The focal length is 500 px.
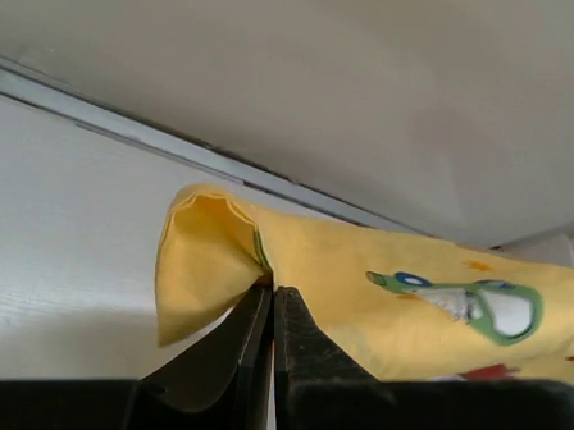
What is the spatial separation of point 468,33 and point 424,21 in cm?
3.9

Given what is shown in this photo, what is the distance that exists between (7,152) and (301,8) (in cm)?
25.8

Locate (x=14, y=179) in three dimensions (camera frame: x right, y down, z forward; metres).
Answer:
(-0.217, -0.028, 0.401)

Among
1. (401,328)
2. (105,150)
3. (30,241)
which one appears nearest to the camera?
(401,328)

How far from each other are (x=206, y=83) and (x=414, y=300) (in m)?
0.330

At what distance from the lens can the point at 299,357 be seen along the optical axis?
0.288 ft

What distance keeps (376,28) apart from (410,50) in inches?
1.61

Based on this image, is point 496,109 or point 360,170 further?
point 360,170

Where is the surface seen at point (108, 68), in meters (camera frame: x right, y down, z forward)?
(-0.153, -0.125, 0.435)

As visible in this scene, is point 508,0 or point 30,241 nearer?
point 508,0

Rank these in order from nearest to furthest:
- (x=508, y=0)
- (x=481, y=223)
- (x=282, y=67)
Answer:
(x=508, y=0)
(x=282, y=67)
(x=481, y=223)

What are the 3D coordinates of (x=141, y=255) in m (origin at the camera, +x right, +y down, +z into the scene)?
(-0.132, 0.037, 0.457)

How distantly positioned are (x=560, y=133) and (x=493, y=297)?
416 mm

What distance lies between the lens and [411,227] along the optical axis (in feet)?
2.639

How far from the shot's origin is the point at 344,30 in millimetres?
389

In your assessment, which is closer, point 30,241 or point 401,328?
point 401,328

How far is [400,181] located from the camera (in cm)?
64.4

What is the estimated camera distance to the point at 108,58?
0.422 metres

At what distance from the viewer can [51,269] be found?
1.310ft

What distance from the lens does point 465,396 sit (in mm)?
32

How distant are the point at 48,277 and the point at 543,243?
791 mm

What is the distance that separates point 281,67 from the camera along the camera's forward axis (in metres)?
0.432

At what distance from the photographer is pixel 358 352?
0.526 feet
